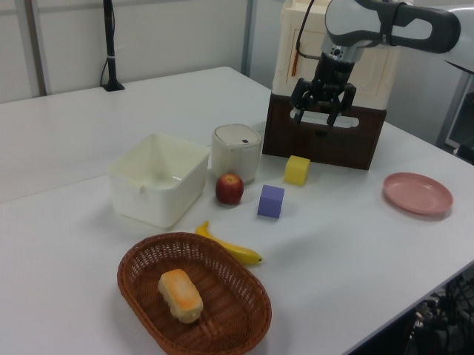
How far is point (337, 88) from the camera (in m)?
1.001
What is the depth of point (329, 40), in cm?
92.4
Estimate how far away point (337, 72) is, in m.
0.947
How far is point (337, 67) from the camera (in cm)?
94.2
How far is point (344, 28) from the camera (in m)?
0.776
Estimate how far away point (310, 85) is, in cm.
98.2
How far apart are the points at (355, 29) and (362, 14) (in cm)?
2.7
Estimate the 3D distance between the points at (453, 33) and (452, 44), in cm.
1.6
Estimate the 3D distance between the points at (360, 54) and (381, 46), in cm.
9.6
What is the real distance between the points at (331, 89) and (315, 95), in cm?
4.0
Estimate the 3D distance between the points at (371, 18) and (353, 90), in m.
0.291
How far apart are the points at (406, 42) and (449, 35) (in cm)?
6.5
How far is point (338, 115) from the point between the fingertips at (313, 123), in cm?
5.9
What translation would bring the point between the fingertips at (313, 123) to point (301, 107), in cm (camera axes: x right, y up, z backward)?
-3.5, 2.8, 5.4
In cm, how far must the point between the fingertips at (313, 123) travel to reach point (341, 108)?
7.2
